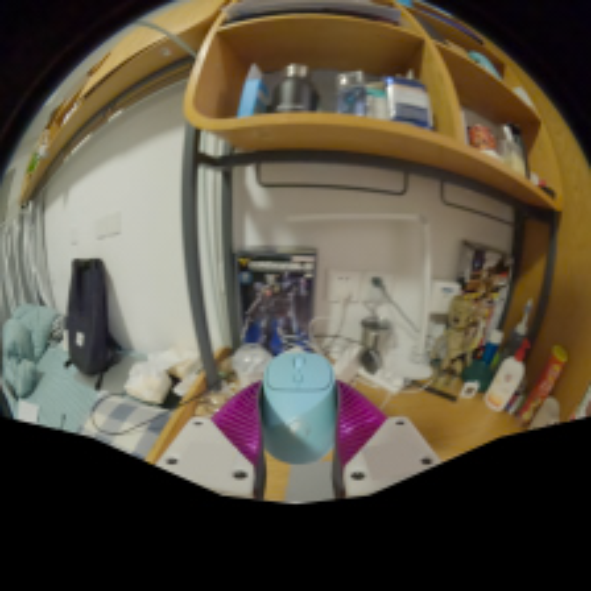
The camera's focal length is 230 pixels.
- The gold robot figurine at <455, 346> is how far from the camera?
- 0.494 m
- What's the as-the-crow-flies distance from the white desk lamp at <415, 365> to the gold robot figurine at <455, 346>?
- 0.128 m
